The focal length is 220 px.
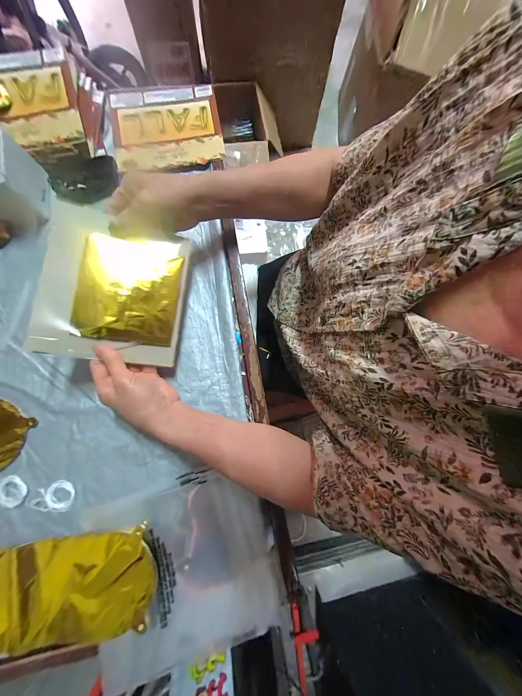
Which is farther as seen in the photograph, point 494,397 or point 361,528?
point 361,528

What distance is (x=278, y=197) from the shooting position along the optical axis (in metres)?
0.333

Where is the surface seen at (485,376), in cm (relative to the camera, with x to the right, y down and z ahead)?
(14.4, 1.8, 14.4)

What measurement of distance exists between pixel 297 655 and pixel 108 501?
39.69 inches

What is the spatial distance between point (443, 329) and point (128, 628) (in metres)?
0.512

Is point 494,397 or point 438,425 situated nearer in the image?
point 494,397

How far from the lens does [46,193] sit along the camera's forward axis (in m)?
0.377

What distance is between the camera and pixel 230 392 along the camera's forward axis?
361 mm

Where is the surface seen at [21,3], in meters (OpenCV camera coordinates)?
(-0.878, -1.264, 0.819)

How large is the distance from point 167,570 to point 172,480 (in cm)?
11.7

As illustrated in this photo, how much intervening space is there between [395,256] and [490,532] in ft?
0.703

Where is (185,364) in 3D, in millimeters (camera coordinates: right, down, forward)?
(-125, 27, 371)

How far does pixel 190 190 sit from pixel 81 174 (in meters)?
0.258

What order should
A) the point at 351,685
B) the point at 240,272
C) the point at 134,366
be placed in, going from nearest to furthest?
the point at 134,366 < the point at 240,272 < the point at 351,685

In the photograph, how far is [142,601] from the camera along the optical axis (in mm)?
305

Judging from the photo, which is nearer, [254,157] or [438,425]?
[438,425]

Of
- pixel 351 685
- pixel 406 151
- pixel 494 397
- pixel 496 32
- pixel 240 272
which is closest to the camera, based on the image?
pixel 494 397

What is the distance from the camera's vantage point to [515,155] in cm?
13.8

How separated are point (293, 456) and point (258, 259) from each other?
3.075 ft

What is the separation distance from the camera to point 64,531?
325mm

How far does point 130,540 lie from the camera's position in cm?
31.9

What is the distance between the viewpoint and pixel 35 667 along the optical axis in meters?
0.297

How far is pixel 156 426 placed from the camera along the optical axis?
0.895ft
